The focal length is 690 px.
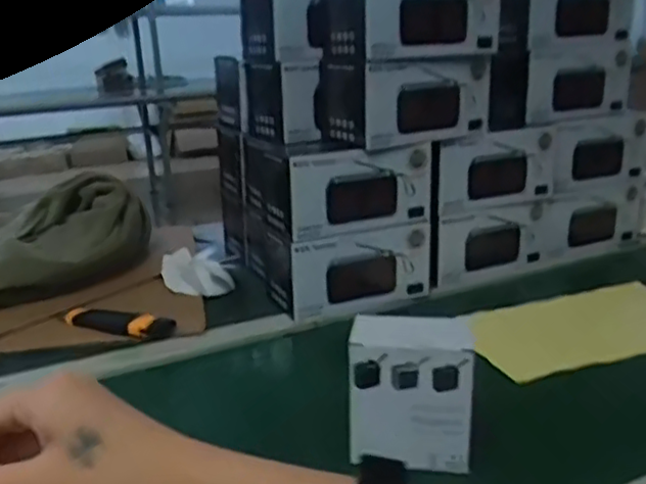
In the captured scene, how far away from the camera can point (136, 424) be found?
1.046 feet

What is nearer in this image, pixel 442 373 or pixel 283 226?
pixel 442 373

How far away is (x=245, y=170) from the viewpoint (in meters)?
0.997

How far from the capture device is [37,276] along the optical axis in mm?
873

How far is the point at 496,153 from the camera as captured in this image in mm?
939

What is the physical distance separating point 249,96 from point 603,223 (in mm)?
591

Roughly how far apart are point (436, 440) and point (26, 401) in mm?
356

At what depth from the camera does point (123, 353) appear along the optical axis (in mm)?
756

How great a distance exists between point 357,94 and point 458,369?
16.05 inches

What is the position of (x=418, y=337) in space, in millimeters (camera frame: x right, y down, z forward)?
(78, 78, 565)

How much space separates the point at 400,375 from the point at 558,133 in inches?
22.93

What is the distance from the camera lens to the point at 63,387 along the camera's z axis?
311mm

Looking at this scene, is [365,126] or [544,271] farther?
[544,271]

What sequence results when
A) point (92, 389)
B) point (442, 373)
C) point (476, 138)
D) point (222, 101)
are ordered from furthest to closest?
point (222, 101), point (476, 138), point (442, 373), point (92, 389)

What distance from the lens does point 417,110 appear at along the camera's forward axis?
0.869m

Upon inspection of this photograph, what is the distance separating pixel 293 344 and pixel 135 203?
337 mm

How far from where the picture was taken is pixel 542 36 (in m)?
0.974

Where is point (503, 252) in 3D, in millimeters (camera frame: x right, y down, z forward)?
(262, 16, 1008)

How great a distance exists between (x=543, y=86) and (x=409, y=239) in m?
0.303

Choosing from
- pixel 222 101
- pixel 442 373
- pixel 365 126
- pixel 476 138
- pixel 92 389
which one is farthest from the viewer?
pixel 222 101

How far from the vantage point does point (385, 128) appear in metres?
0.841

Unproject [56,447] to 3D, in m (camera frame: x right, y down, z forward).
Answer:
(-0.120, 0.093, 0.304)

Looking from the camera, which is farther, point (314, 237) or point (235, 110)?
point (235, 110)
